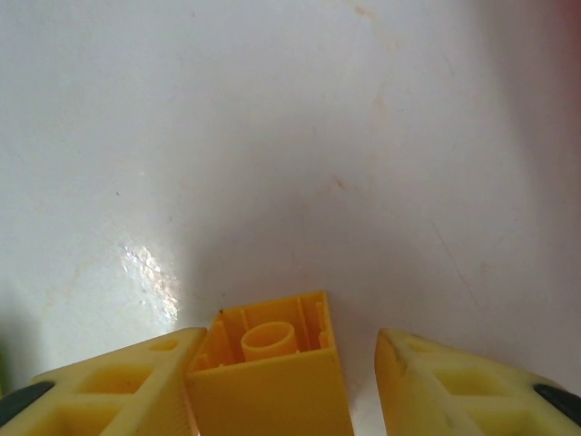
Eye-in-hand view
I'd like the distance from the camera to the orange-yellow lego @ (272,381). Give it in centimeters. 6.8 cm.
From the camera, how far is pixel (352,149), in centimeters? 9.3 cm.
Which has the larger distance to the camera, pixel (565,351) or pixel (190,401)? Pixel (565,351).
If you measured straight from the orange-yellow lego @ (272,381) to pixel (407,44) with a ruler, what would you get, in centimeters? 8.3 cm.
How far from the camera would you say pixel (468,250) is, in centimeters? 9.6 cm.
